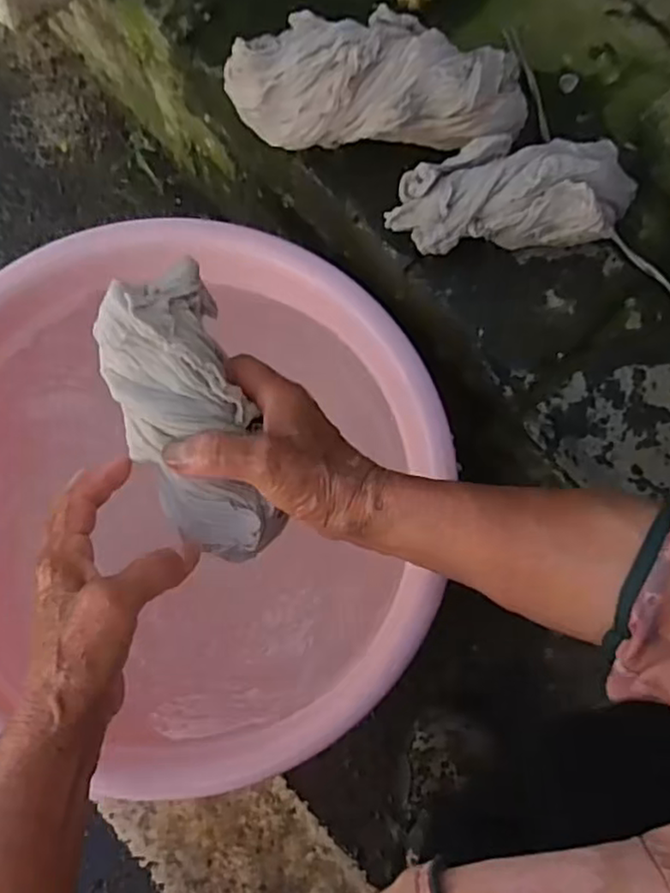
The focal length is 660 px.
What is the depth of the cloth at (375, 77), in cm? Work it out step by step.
Endpoints: (222, 77), (519, 77)
Physical size ≈ 20.2 cm
Size in the image = 519 − 222 = 297 px
Distance from the camera = focal length × physical size ÷ size in the image = 660 × 20.2 ÷ 297 = 44.9 cm
